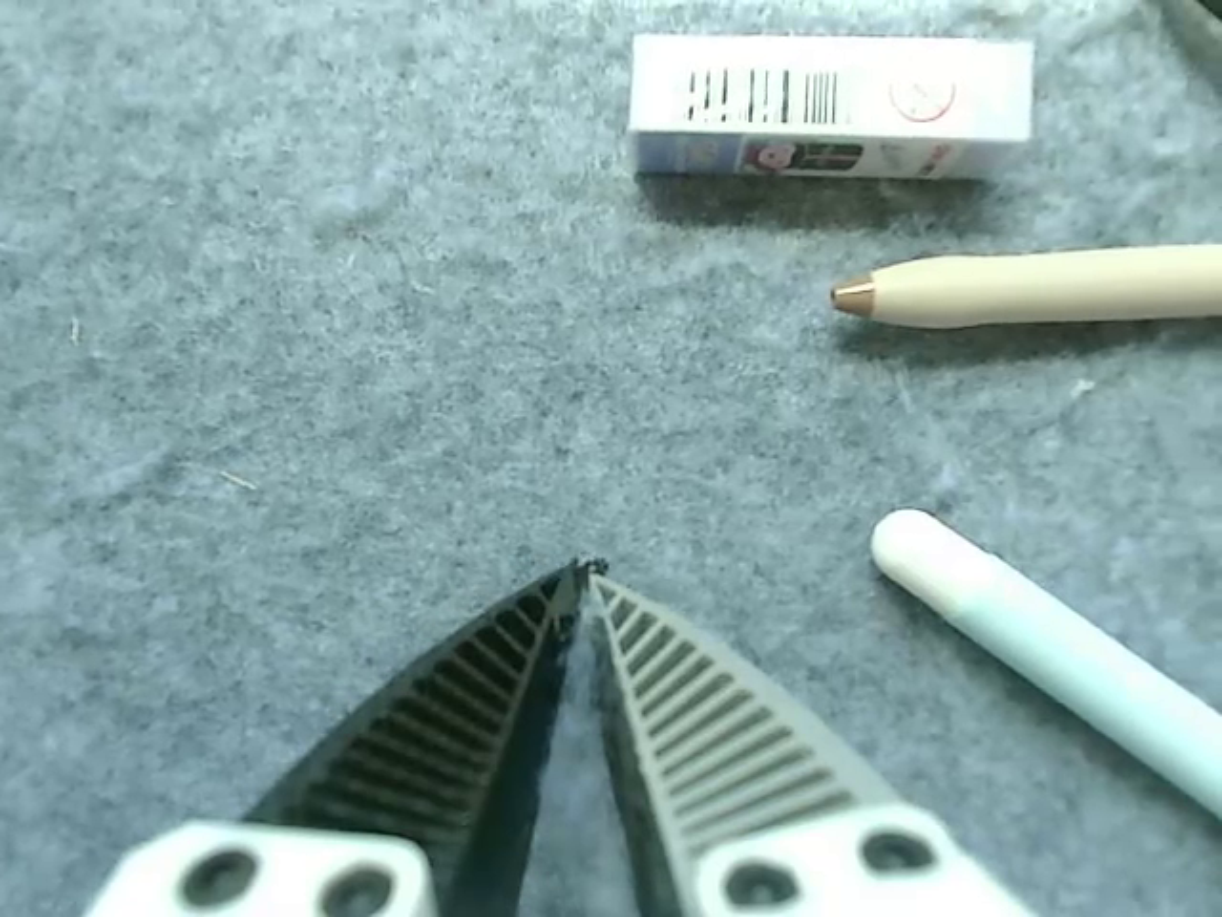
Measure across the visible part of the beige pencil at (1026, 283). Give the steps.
True size: about 1.0 cm
Edge pixels: (1025, 254), (1028, 323)
Size in pixels = sqrt((1028 - 1025)^2 + (323 - 254)^2) = 69 px
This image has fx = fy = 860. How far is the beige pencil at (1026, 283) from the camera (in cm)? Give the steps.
Depth = focal length * true size / size in pixels = 860 * 1.0 / 69 = 12.5 cm
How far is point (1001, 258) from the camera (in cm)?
13.2
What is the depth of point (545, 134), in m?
0.147
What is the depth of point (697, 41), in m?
0.129
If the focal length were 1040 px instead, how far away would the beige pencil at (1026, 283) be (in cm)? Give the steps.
Depth = focal length * true size / size in pixels = 1040 * 1.0 / 69 = 15.1 cm
